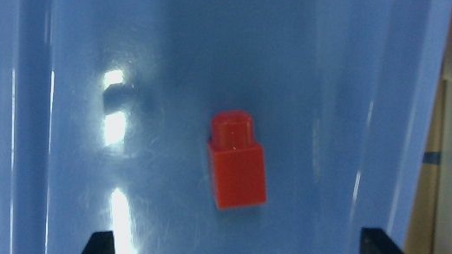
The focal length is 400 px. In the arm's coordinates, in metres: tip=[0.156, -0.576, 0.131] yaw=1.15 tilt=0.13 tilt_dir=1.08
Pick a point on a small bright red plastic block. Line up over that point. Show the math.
Small bright red plastic block: at (238, 172)
Where the gripper would land: (197, 152)
Offset right in the image ~ 0.021 m
Offset up in the image ~ -0.004 m
Image right, in the arm's axes = (cos(yaw), sin(yaw)) = (cos(1.15), sin(1.15)) = (0.408, 0.913)
Image up, in the arm's axes = (-sin(yaw), cos(yaw)) = (-0.913, 0.408)
Move = offset right * image right + offset up * image up = 0.021 * (0.408, 0.913) + (-0.004) * (-0.913, 0.408) = (0.012, 0.018) m
New position = tip + move = (0.156, -0.576) + (0.012, 0.018) = (0.168, -0.558) m
Distance to move = sqrt(0.012**2 + 0.018**2) = 0.022 m
Lined up to begin with (within 0.02 m)? 0.022 >= 0.02, so no
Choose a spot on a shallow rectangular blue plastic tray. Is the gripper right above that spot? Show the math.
Shallow rectangular blue plastic tray: at (140, 14)
Where the gripper would land: (197, 152)
Offset right in the image ~ -0.037 m
Offset up in the image ~ 0.098 m
Image right, in the arm's axes = (cos(yaw), sin(yaw)) = (cos(1.15), sin(1.15)) = (0.408, 0.913)
Image up, in the arm's axes = (-sin(yaw), cos(yaw)) = (-0.913, 0.408)
Move = offset right * image right + offset up * image up = -0.037 * (0.408, 0.913) + 0.098 * (-0.913, 0.408) = (-0.105, 0.006) m
New position = tip + move = (0.156, -0.576) + (-0.105, 0.006) = (0.051, -0.570) m
Distance to move = sqrt((-0.105)**2 + 0.006**2) = 0.105 m
Lined up (within 0.02 m)? 0.105 >= 0.02, so no
